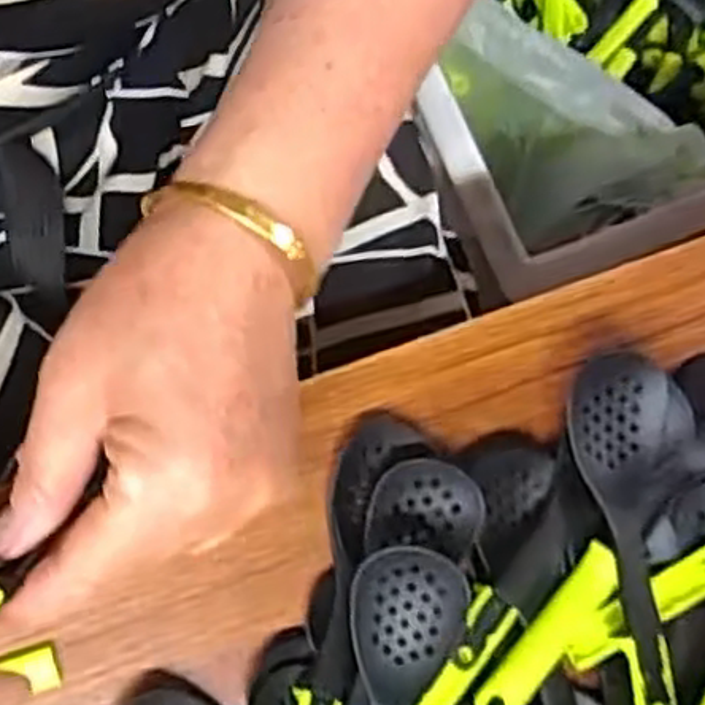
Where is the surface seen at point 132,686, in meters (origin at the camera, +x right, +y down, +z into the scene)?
(-0.083, 0.124, 0.381)

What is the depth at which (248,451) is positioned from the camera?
11.61 inches

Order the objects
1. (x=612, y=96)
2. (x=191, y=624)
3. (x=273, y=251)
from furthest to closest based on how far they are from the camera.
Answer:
(x=612, y=96)
(x=191, y=624)
(x=273, y=251)

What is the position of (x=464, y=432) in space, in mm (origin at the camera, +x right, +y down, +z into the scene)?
(42, 31, 420)

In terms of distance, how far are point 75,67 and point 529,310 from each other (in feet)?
0.674

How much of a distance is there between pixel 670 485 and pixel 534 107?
0.357m

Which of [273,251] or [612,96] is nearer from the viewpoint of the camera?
[273,251]

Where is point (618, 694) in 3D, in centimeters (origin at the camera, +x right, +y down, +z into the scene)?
(9.4, 12.4, 40.0)

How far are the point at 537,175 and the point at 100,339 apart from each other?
504 millimetres

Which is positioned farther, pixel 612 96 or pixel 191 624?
pixel 612 96

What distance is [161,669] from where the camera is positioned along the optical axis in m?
0.383

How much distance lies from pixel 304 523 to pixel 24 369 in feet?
0.585

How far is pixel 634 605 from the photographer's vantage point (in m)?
0.394

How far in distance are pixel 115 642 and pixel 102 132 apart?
0.204 m

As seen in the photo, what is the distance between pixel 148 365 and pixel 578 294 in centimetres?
22.1

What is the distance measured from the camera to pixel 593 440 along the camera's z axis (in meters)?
0.406

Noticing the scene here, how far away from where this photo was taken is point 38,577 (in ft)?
0.984

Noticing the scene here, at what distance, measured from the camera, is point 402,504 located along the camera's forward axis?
0.400 m

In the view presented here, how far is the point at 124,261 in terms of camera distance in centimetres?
30.1

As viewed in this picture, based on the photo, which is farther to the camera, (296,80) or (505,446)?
(505,446)

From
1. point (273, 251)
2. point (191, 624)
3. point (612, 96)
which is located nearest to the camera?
point (273, 251)

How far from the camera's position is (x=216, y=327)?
293 millimetres

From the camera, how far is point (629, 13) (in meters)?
0.846
